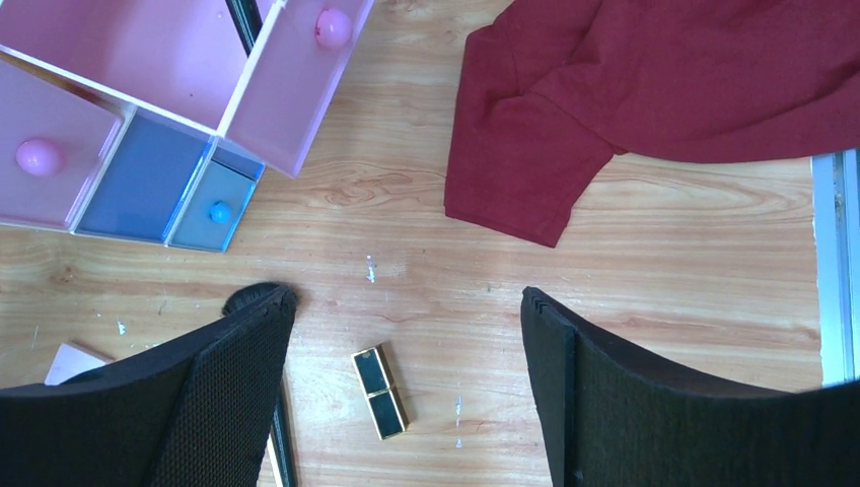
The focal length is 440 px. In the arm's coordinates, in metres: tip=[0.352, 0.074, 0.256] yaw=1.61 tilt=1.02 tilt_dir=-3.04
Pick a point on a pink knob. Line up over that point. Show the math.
Pink knob: pixel (40, 157)
Where the gripper would land: (449, 303)
Error right in the picture ≈ -0.211 m
Error up in the picture ≈ 0.076 m
Picture right, in the arm's axes = (cos(yaw), sin(yaw)) = (cos(1.61), sin(1.61)) = (-0.039, 0.999)
Picture up, in the arm's axes = (-sin(yaw), cos(yaw)) = (-0.999, -0.039)
Move = error right × picture right + error up × picture up = -0.211 × (-0.039, 0.999) + 0.076 × (-0.999, -0.039) = (-0.068, -0.214) m
Goal = tip + move = (0.352, 0.074) + (-0.068, -0.214) = (0.284, -0.140) m
Distance to move = √((-0.068)² + (-0.214)²) = 0.225 m
Already lined up (within 0.02 m)? 0.225 ≥ 0.02, so no
